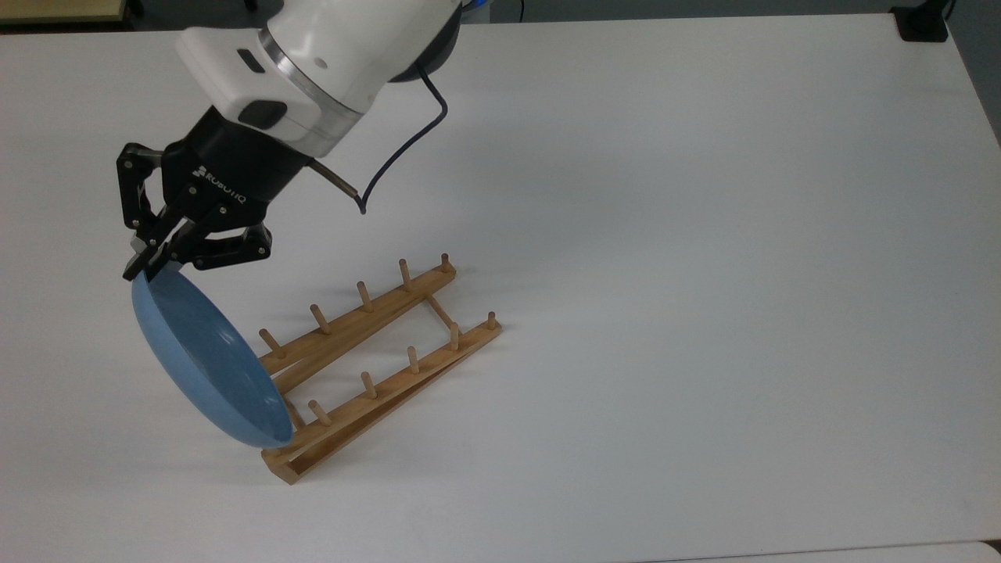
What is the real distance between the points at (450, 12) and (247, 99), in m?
0.148
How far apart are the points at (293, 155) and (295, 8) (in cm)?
10.0
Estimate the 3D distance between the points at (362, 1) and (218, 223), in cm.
20.2
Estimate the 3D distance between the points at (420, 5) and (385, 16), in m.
0.024
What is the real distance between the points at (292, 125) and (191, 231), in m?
0.130
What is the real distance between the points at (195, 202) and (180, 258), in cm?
5.1
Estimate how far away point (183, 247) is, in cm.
53.8
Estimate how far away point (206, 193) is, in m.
0.519
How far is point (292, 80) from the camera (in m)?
0.455
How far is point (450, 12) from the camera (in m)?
0.475
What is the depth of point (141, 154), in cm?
50.2
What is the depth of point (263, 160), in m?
0.489
